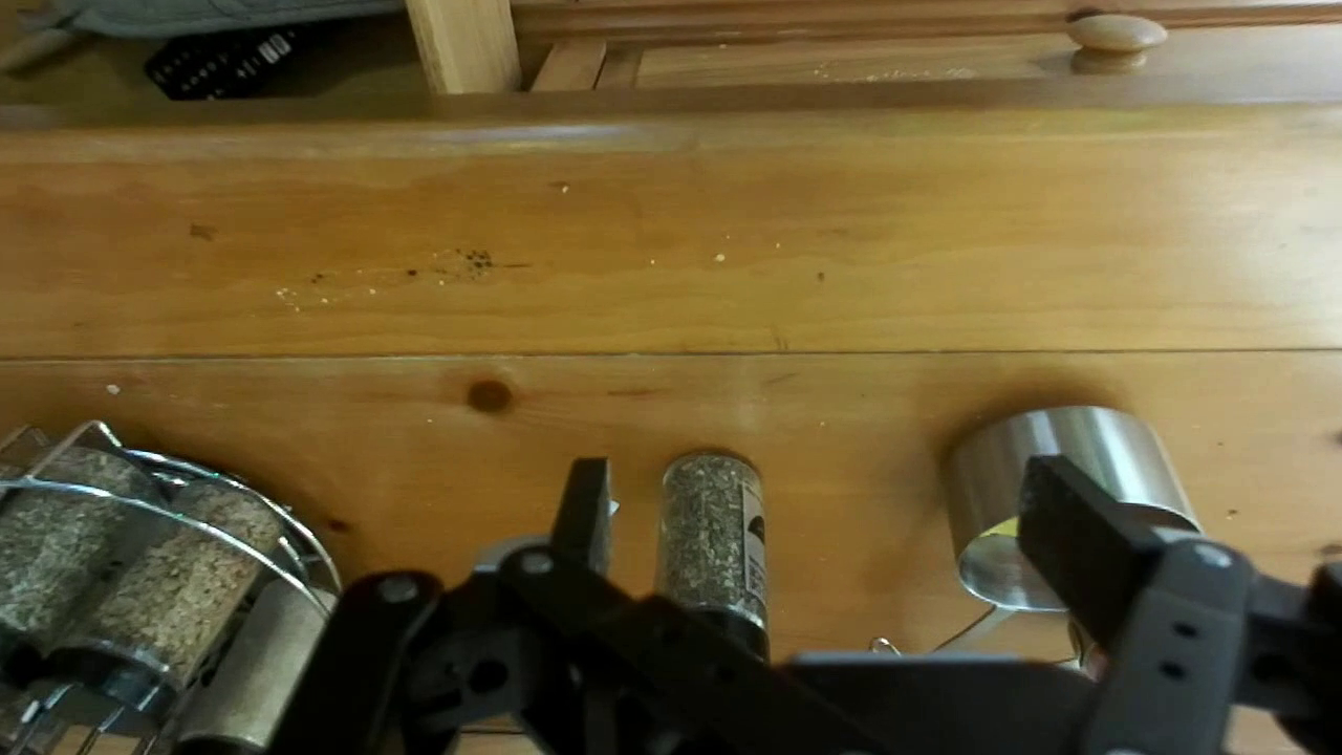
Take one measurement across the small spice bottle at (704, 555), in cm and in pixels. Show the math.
True size: about 4.0 cm
Endpoints: (658, 555), (763, 555)
Apparent size = 763 - 658 = 105 px
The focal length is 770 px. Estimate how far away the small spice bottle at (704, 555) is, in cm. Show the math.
Depth = focal length * true size / apparent size = 770 * 4.0 / 105 = 29.3 cm
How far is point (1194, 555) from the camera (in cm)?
11.5
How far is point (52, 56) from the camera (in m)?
0.46
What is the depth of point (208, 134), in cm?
24.1
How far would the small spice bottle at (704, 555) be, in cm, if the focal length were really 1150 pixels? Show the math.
Depth = focal length * true size / apparent size = 1150 * 4.0 / 105 = 43.8 cm
